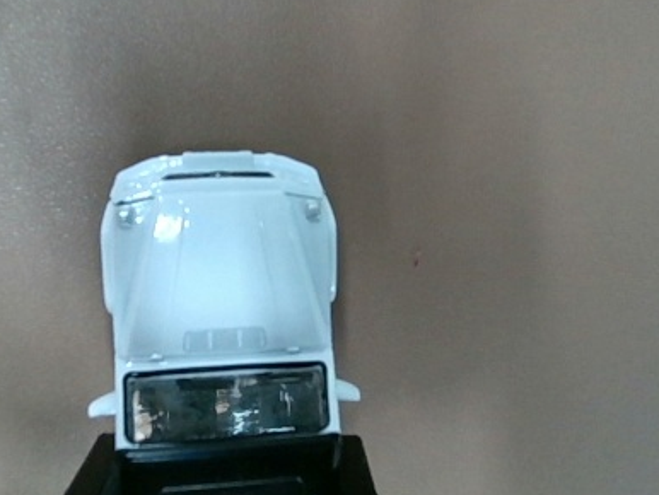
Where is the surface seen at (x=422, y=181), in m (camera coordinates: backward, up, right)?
(-0.176, 0.017, 0.024)

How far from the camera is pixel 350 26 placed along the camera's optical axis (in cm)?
16.2

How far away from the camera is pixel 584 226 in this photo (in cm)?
19.0

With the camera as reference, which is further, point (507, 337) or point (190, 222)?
point (507, 337)

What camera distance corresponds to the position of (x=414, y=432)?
7.56 inches

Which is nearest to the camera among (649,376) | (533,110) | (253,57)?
(253,57)

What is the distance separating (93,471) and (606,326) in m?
0.145

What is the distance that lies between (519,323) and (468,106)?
63mm

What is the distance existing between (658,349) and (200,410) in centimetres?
14.2

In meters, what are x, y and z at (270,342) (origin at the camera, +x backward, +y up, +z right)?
(-0.138, -0.020, -0.012)

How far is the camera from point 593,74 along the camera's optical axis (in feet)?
0.590

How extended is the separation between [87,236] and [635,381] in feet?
0.534

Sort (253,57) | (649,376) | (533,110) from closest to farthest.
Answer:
(253,57) < (533,110) < (649,376)

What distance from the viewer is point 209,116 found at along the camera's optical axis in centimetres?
15.9

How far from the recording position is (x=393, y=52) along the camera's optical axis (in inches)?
6.53

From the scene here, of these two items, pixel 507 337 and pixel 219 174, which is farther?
pixel 507 337

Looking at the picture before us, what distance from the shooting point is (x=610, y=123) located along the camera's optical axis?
184mm

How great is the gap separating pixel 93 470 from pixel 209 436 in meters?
0.028

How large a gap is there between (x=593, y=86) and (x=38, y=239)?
0.149 m

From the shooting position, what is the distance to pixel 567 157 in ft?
0.603

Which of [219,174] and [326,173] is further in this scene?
[326,173]

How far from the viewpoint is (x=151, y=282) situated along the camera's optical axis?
0.134 meters

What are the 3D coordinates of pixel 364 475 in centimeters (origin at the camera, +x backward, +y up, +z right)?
(-14.0, -4.7, 0.7)
